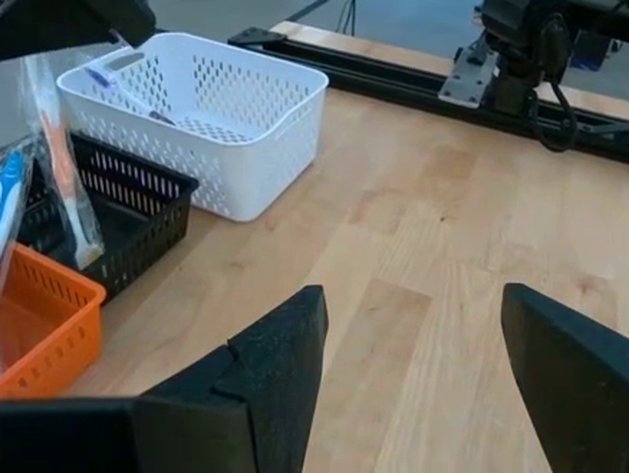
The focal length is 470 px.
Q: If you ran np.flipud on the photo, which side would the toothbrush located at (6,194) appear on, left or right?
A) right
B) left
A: B
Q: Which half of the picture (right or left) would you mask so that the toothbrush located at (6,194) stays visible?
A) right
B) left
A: A
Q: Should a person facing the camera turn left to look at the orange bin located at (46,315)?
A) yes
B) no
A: B
